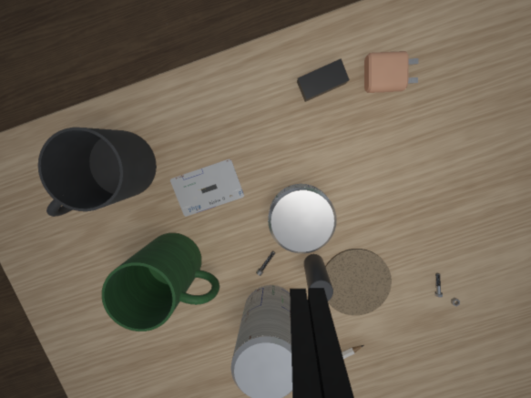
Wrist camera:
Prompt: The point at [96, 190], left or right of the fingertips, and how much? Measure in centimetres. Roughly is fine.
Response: 25 centimetres left, approximately.

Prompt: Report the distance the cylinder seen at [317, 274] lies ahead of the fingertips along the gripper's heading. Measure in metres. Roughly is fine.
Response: About 0.16 metres, forward only.

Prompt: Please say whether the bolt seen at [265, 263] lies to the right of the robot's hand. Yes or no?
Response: No

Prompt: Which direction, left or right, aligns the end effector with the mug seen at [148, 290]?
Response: Left.

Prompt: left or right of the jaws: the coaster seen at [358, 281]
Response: From what I can see, right.

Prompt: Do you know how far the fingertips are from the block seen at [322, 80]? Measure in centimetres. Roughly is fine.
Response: That's about 26 centimetres.

